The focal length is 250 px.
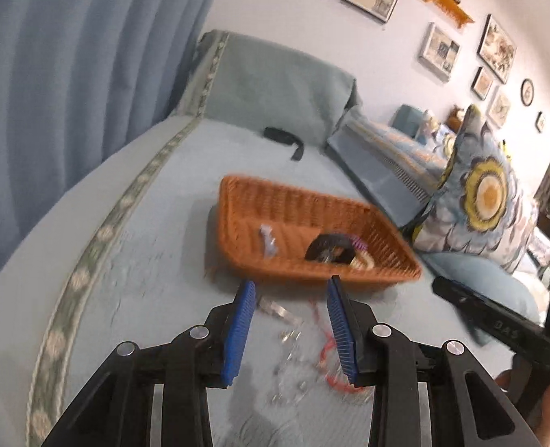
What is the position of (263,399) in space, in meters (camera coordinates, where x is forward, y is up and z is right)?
(0.179, -0.154, -0.013)

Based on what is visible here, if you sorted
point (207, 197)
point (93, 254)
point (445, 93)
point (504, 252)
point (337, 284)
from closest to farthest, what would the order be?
point (337, 284), point (93, 254), point (207, 197), point (504, 252), point (445, 93)

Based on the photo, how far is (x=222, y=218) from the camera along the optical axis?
0.276 meters

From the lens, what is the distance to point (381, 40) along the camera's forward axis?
1.061 metres

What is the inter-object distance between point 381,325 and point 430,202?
22.10 inches

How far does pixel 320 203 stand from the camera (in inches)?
16.59

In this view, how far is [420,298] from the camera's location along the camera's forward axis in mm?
375

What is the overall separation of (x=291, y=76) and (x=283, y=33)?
0.971ft

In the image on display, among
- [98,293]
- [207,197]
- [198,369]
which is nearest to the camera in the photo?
[198,369]

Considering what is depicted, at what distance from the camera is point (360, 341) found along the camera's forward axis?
0.239 ft

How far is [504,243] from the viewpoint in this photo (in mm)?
474

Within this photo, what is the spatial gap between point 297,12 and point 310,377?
1.469 m

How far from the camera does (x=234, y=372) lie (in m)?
0.070

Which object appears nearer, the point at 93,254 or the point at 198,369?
the point at 198,369

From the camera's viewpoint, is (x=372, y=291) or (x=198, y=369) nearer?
(x=198, y=369)

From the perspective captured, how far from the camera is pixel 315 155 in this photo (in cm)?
99.5

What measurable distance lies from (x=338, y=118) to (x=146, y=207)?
3.485 ft

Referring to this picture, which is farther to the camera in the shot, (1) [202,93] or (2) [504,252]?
(1) [202,93]

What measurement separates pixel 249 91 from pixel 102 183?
0.859 meters

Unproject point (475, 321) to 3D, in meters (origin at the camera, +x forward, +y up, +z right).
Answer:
(0.131, -0.074, 0.149)

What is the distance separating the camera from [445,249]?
48.5 cm

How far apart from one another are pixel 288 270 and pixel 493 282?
0.501m

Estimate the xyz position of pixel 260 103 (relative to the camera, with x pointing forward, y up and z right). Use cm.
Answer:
(105.2, 55.0, -7.1)
